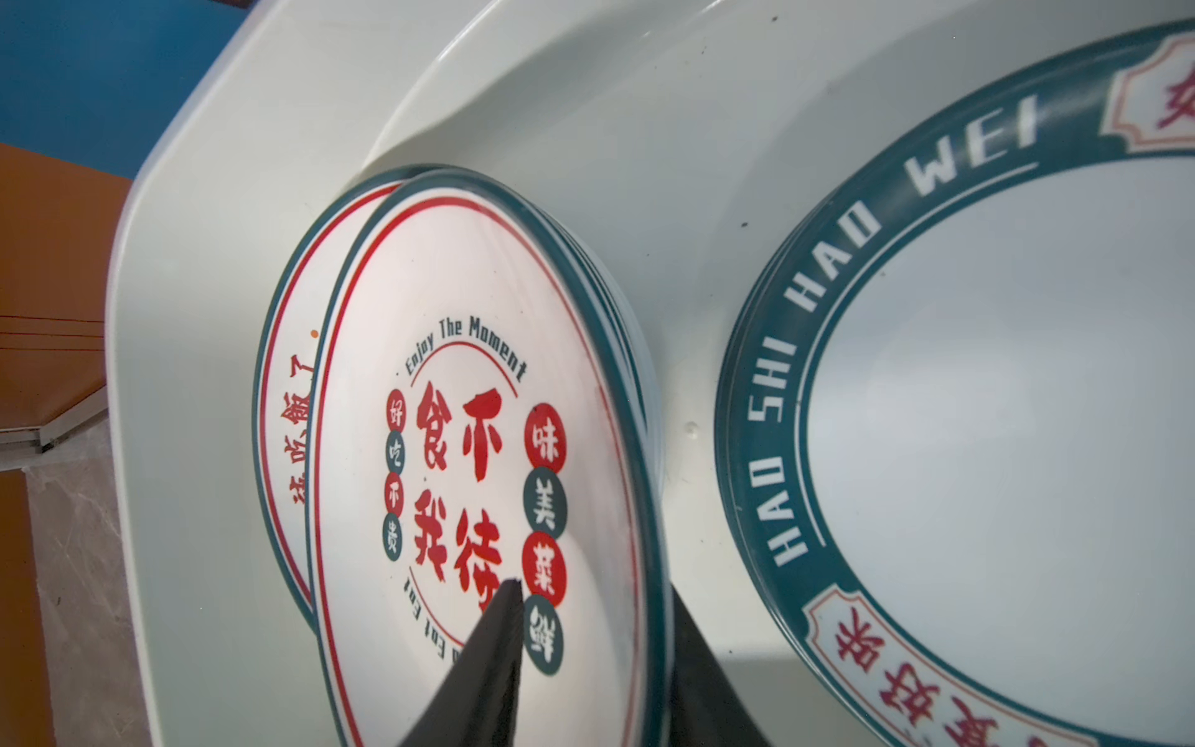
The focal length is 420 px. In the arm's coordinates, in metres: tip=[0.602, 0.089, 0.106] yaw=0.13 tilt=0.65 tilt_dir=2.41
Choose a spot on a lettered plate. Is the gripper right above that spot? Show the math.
Lettered plate: pixel (465, 453)
Going straight down, the gripper lands at: (593, 584)
Gap right in the image ≈ -0.056 m
Gap up in the image ≈ 0.021 m
Image right, in the arm's axes = (cos(yaw), sin(yaw)) = (cos(0.13), sin(0.13)) = (0.992, 0.130)
Image up, in the arm's axes = (-sin(yaw), cos(yaw)) = (-0.130, 0.992)
Move = gap right · image right + gap up · image up = -0.056 · (0.992, 0.130) + 0.021 · (-0.130, 0.992) = (-0.058, 0.014) m
New position = tip + move = (0.602, 0.089) + (-0.058, 0.014) = (0.544, 0.103) m
Length of the move = √((-0.058)² + 0.014²) = 0.060 m
Lined up (within 0.02 m)? 0.060 ≥ 0.02, so no
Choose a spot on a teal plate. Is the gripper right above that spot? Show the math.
Teal plate: pixel (970, 421)
Going straight down, the gripper lands at: (593, 584)
Gap right in the image ≈ 0.089 m
Gap up in the image ≈ 0.035 m
Image right, in the arm's axes = (cos(yaw), sin(yaw)) = (cos(0.13), sin(0.13)) = (0.992, 0.130)
Image up, in the arm's axes = (-sin(yaw), cos(yaw)) = (-0.130, 0.992)
Move = gap right · image right + gap up · image up = 0.089 · (0.992, 0.130) + 0.035 · (-0.130, 0.992) = (0.084, 0.046) m
New position = tip + move = (0.602, 0.089) + (0.084, 0.046) = (0.686, 0.135) m
Length of the move = √(0.084² + 0.046²) = 0.096 m
Lined up (within 0.02 m)? 0.096 ≥ 0.02, so no
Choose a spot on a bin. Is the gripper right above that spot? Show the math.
Bin: pixel (193, 337)
Going straight down, the gripper lands at: (593, 584)
Gap right in the image ≈ -0.220 m
Gap up in the image ≈ 0.062 m
Image right, in the arm's axes = (cos(yaw), sin(yaw)) = (cos(0.13), sin(0.13)) = (0.992, 0.130)
Image up, in the arm's axes = (-sin(yaw), cos(yaw)) = (-0.130, 0.992)
Move = gap right · image right + gap up · image up = -0.220 · (0.992, 0.130) + 0.062 · (-0.130, 0.992) = (-0.226, 0.033) m
New position = tip + move = (0.602, 0.089) + (-0.226, 0.033) = (0.376, 0.122) m
Length of the move = √((-0.226)² + 0.033²) = 0.228 m
Lined up (within 0.02 m)? 0.228 ≥ 0.02, so no
